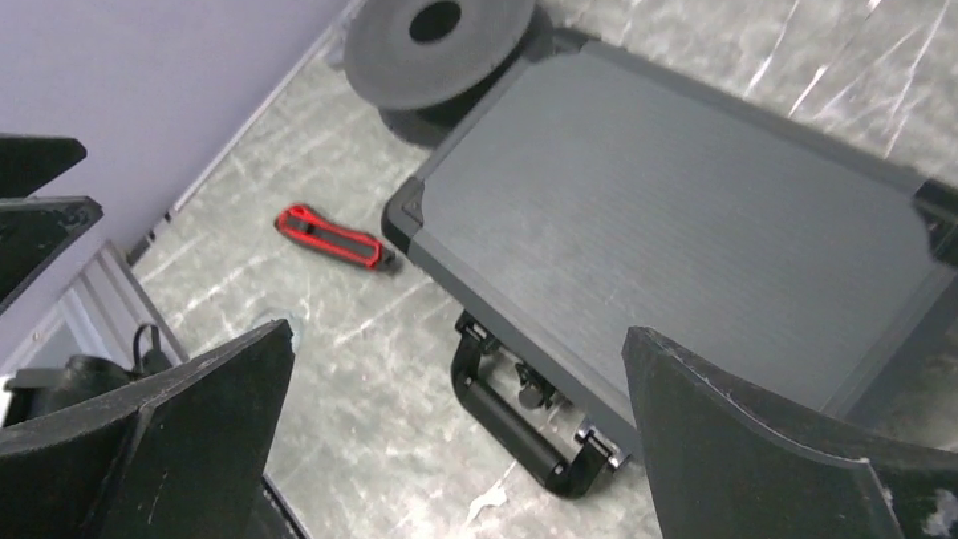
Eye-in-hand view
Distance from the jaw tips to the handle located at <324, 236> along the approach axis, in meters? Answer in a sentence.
Along the gripper's pointing direction, the handle located at <324, 236> lies ahead of the fingertips by 0.300 m.
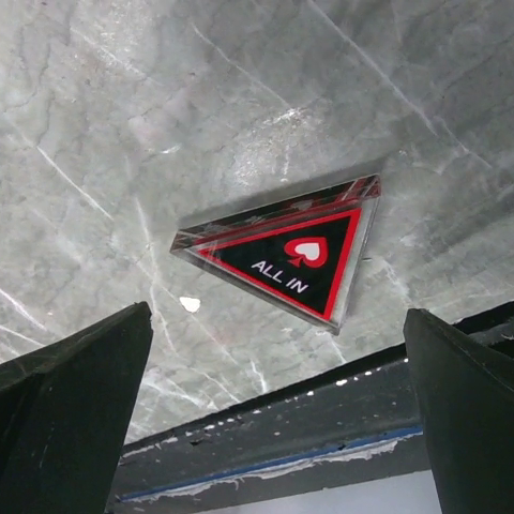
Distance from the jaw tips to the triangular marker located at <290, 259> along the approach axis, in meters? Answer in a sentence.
Along the gripper's pointing direction, the triangular marker located at <290, 259> lies ahead of the fingertips by 0.015 m.
